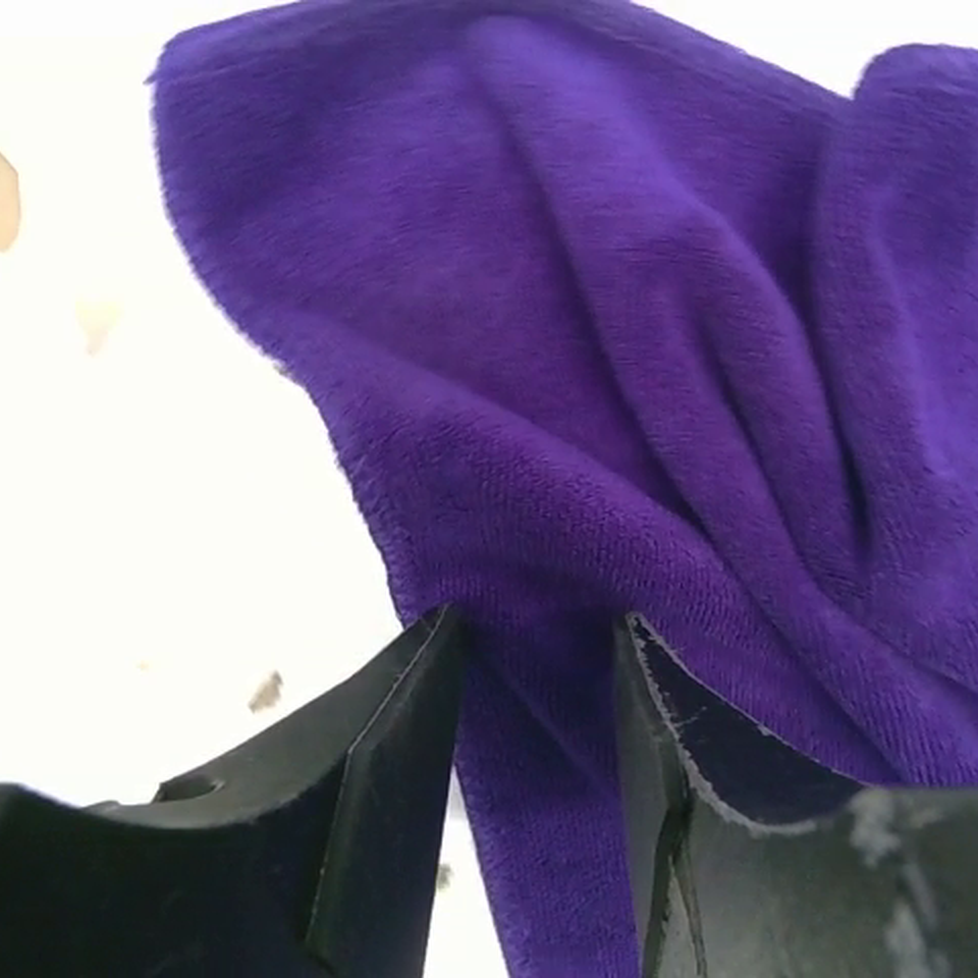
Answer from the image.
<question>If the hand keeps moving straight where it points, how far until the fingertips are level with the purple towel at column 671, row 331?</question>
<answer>about 35 mm</answer>
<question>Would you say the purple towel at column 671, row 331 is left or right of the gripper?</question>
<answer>right</answer>
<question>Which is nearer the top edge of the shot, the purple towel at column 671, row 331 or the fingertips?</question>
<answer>the purple towel at column 671, row 331</answer>
